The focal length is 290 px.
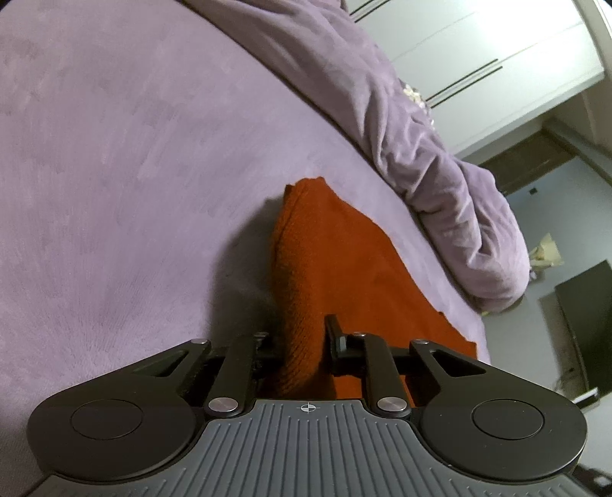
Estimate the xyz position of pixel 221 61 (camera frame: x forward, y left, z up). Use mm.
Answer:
(280, 102, 234)

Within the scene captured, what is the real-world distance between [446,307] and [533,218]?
2.55 metres

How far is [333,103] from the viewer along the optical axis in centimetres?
41.7

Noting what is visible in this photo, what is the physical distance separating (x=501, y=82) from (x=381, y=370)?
2.23m

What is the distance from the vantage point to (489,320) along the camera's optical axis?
6.161ft

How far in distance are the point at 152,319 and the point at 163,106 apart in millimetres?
165

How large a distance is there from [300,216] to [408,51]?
1.95 m

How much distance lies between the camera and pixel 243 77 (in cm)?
29.9

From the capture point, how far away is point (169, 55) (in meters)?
0.21

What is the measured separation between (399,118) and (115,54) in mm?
497

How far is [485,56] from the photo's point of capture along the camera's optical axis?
1.29 meters

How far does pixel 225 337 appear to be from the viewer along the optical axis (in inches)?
5.98

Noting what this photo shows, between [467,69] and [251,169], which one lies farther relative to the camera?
[467,69]

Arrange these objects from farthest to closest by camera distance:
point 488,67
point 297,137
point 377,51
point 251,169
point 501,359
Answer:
point 501,359
point 488,67
point 377,51
point 297,137
point 251,169

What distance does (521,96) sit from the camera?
1.36m

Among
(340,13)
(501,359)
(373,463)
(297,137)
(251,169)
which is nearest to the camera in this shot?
(373,463)

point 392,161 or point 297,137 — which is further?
point 392,161

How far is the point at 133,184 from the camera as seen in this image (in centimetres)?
14.5

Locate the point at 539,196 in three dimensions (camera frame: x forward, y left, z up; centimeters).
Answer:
(212.7, -239.0, 57.4)

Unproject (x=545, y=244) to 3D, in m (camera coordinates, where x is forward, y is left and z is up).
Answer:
(1.558, -1.795, 0.057)

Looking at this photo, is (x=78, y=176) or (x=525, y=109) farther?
(x=525, y=109)

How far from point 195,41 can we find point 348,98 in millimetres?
254

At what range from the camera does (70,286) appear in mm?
99
